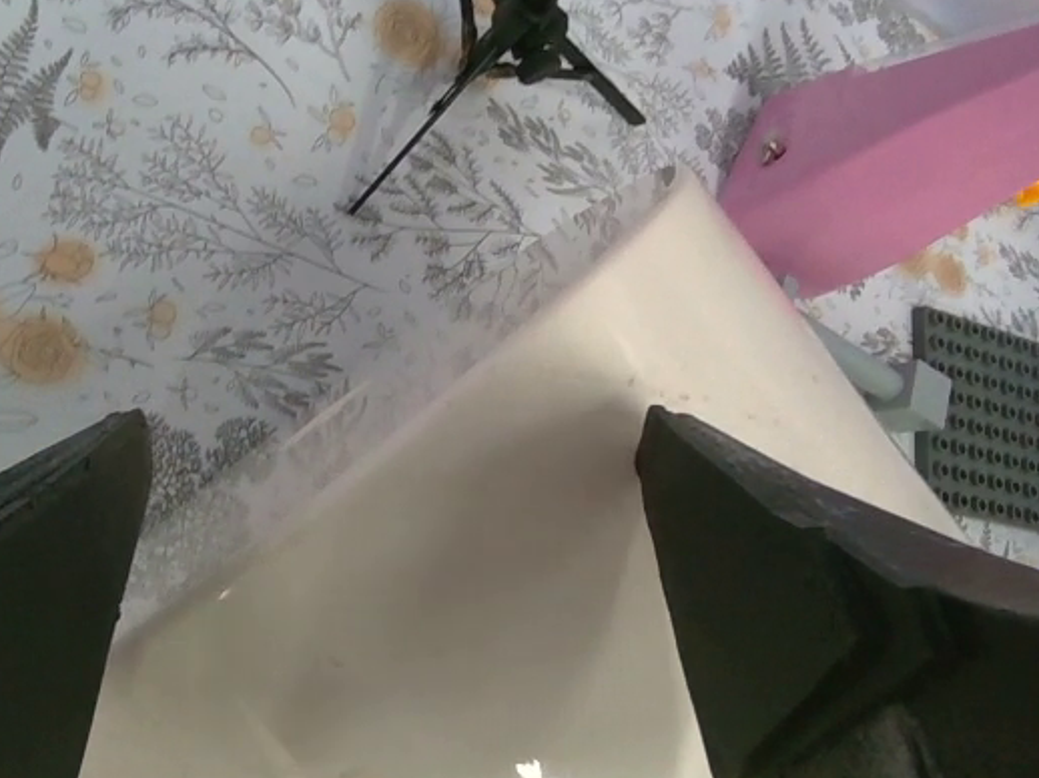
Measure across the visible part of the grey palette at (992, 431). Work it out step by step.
True size ≈ 12.4 cm
Endpoints: (989, 327), (995, 519)
Apparent size = √((995 - 989)² + (519 - 327)²) = 192 px
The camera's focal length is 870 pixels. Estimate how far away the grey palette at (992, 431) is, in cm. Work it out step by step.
Depth = focal length × true size / apparent size = 870 × 12.4 / 192 = 56.2 cm
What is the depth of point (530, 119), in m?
0.47
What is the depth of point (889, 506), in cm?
16.9
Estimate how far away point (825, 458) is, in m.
0.17
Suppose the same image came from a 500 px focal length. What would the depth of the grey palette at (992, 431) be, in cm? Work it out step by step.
Depth = focal length × true size / apparent size = 500 × 12.4 / 192 = 32.3 cm
